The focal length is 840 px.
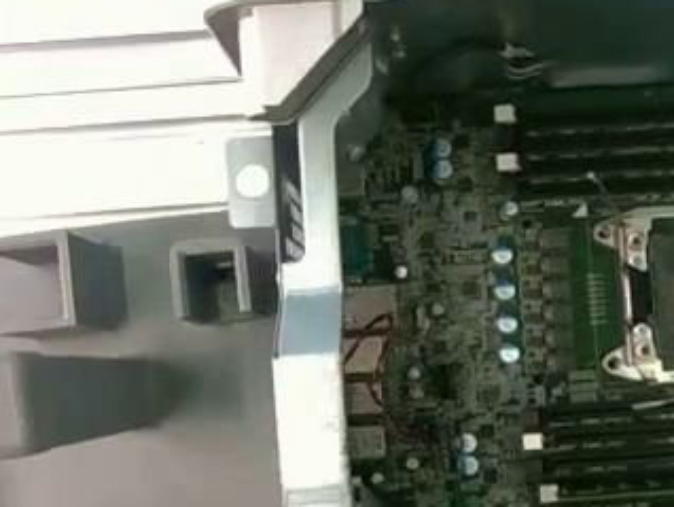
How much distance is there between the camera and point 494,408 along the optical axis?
1.141 ft

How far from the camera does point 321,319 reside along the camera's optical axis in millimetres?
216

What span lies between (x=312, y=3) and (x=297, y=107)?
26 mm

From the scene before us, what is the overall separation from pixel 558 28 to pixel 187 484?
241mm

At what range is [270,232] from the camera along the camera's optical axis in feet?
0.76

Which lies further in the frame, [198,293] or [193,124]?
[193,124]

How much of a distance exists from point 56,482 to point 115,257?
101 millimetres

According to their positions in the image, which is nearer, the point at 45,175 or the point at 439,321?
the point at 439,321

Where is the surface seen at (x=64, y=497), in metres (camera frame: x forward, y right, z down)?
(0.373, -0.118, 0.107)

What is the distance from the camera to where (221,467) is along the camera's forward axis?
0.37 m

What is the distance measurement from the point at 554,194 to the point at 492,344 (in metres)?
0.07

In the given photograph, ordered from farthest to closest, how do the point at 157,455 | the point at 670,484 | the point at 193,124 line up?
the point at 193,124 > the point at 157,455 > the point at 670,484

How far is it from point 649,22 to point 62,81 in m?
0.26

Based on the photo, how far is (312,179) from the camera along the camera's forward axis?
22.9 cm

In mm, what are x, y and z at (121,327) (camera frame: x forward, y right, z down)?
(380, -93, 33)

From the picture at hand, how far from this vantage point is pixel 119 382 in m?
0.33

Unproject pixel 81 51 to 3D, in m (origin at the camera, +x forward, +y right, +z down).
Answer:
(0.405, -0.114, -0.090)

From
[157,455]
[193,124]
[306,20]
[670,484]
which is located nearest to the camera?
[306,20]

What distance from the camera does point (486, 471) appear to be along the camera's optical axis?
344 mm

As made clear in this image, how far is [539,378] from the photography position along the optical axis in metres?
0.35

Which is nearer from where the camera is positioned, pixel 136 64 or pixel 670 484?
pixel 670 484

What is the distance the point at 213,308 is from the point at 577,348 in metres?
0.16

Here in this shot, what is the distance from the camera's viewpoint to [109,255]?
14.77 inches
